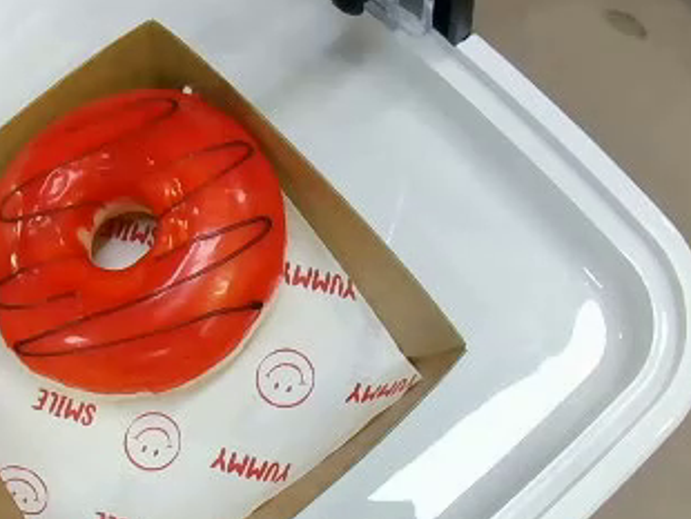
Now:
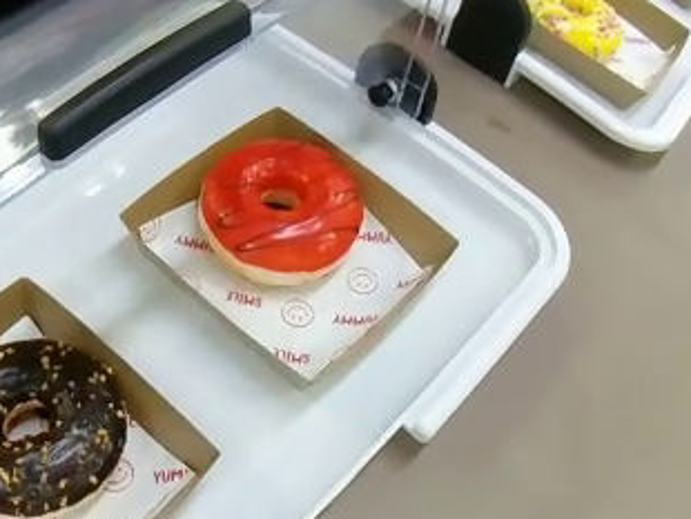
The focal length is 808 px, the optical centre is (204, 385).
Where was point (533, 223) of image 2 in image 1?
[645, 268]
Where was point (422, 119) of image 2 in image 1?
[446, 32]
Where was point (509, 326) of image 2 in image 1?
out of view
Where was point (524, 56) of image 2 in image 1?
out of view
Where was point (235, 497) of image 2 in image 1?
out of view
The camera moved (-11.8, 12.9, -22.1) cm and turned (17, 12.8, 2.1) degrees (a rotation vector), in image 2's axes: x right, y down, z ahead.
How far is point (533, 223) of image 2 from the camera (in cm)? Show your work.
In image 1: (645, 268)
Lens distortion: too large to triangulate
Estimated depth ≈ 45.6 cm
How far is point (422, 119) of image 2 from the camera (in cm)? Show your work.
In image 1: (446, 32)
Lens distortion: too large to triangulate
Estimated depth ≈ 47.3 cm
